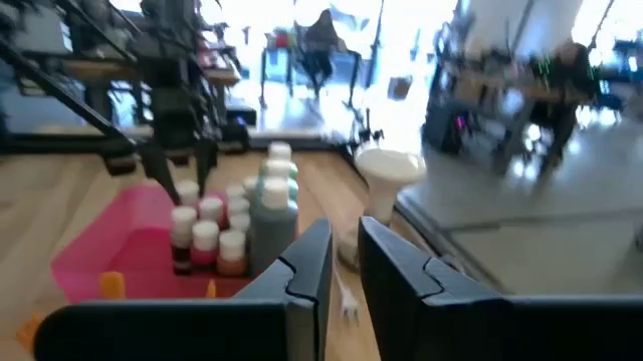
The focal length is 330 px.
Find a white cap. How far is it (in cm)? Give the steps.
Pixel: (233, 237)
Edges: (232, 230), (232, 261)
Size in pixels = 261 - 230 = 31 px
Real size: about 3.3 cm
Depth = focal length * real size / size in pixels = 330 * 3.3 / 31 = 35.1 cm
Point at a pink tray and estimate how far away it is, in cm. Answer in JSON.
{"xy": [122, 245], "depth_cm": 45.4}
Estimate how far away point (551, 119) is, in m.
3.165
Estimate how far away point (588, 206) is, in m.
2.834
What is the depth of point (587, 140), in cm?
465.3
